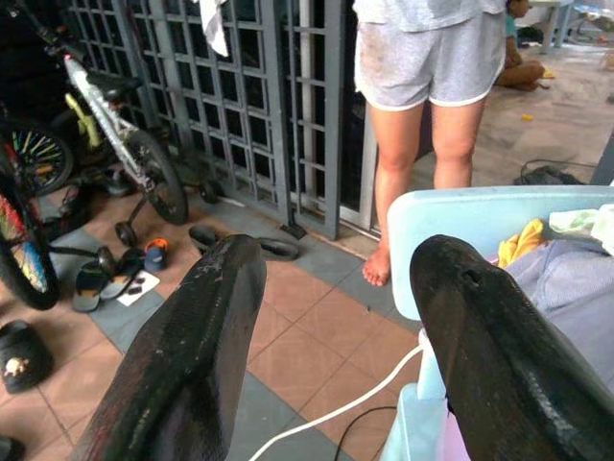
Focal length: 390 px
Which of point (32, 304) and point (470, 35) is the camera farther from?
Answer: point (32, 304)
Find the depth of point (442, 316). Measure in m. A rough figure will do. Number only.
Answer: 0.09
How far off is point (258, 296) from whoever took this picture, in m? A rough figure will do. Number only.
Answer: 0.10
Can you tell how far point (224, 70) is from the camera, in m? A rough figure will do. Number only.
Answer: 1.27
